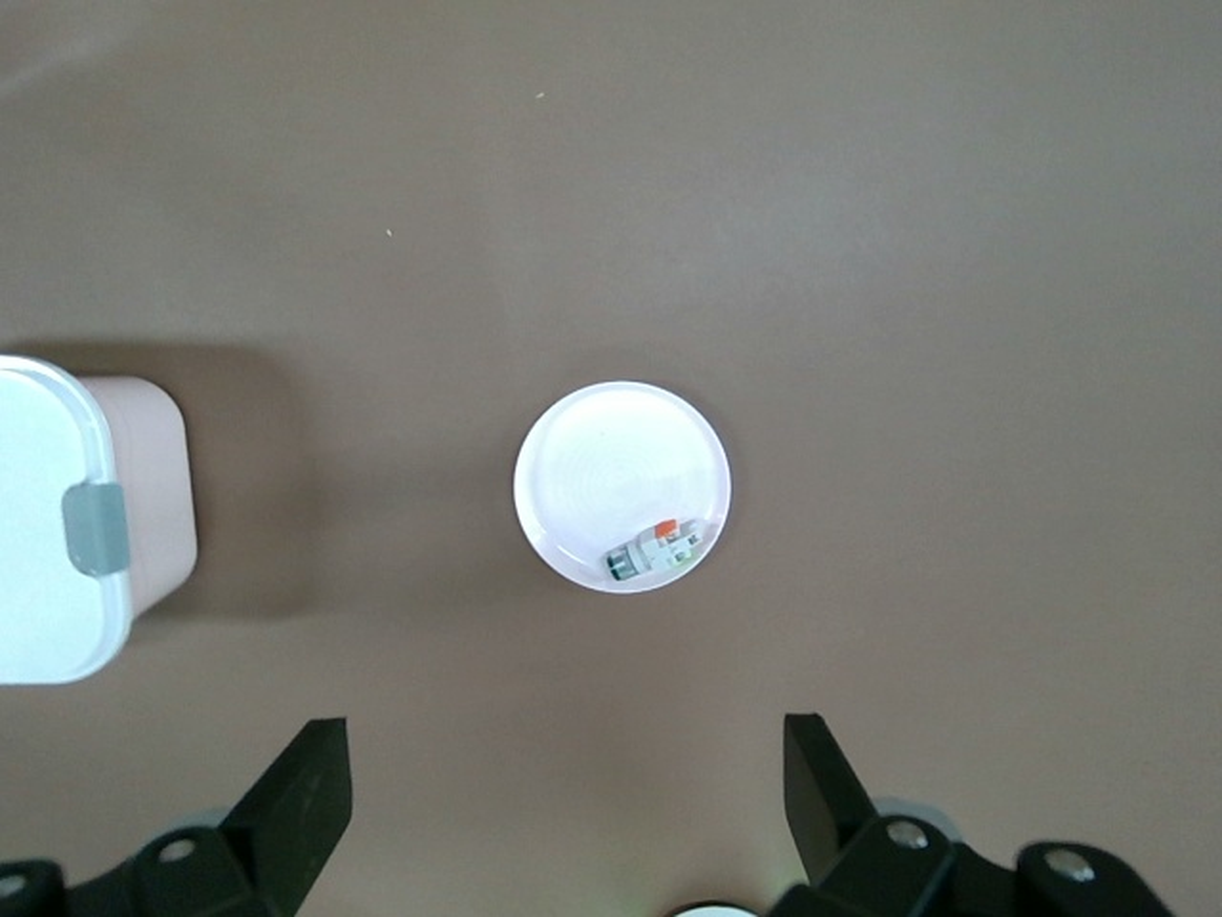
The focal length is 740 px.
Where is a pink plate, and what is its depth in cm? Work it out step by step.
Location: (625, 488)
Edges: (514, 488), (732, 488)
Size in the image = 732 − 514 = 218 px
Actual size ≈ 18.6 cm
Depth = focal length × actual size ÷ size in the image = 740 × 18.6 ÷ 218 = 63.1 cm
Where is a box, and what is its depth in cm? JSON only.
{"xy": [67, 518], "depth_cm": 50.5}
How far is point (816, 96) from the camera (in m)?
0.586
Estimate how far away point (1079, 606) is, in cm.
65.1
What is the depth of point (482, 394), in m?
0.640
